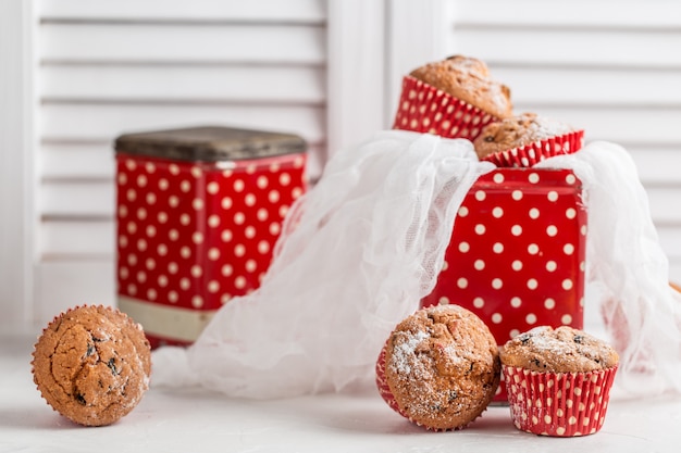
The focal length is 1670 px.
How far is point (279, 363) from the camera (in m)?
1.084
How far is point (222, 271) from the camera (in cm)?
117.0
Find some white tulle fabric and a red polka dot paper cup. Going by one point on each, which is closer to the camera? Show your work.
White tulle fabric: at (336, 274), depth: about 109.4 cm
Red polka dot paper cup: at (558, 401), depth: about 96.3 cm
Depths: 96.3 < 109.4
Answer: red polka dot paper cup
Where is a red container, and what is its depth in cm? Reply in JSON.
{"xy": [518, 253], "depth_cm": 103.5}
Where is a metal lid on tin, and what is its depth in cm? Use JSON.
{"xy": [210, 143], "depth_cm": 114.4}
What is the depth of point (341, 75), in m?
1.271
